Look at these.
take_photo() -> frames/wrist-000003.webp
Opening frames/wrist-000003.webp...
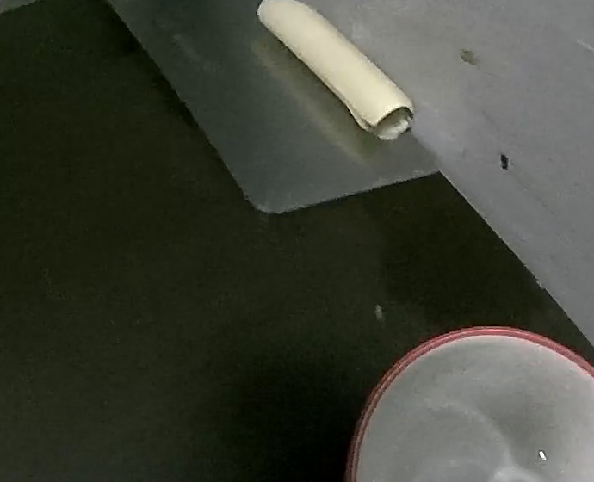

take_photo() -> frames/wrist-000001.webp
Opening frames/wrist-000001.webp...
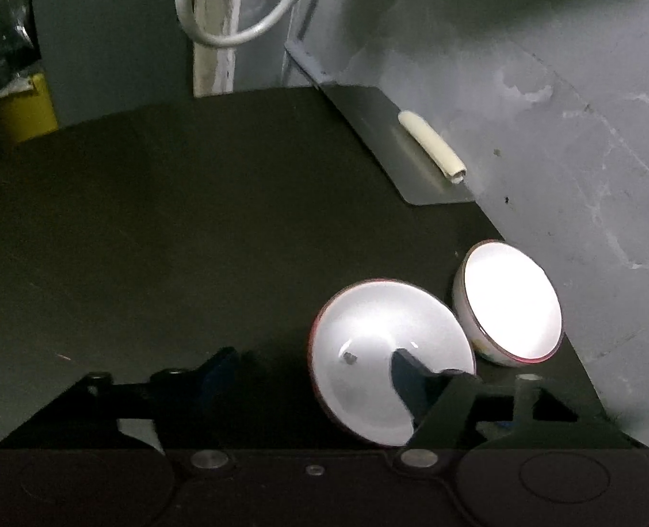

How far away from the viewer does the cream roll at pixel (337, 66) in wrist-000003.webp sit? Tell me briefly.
26.4 centimeters from the camera.

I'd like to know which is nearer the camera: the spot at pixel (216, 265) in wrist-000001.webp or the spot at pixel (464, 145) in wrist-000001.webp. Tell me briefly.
Looks like the spot at pixel (216, 265) in wrist-000001.webp.

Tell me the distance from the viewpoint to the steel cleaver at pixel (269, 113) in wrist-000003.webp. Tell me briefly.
Roughly 26.0 centimeters.

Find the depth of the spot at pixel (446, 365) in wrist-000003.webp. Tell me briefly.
About 15.6 centimeters.

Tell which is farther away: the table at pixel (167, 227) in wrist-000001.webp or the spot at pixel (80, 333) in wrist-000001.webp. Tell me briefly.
the table at pixel (167, 227) in wrist-000001.webp

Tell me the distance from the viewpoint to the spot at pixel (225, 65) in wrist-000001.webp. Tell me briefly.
52.9 centimeters.

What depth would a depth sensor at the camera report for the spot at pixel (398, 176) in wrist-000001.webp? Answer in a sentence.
It's 29.4 centimeters away.

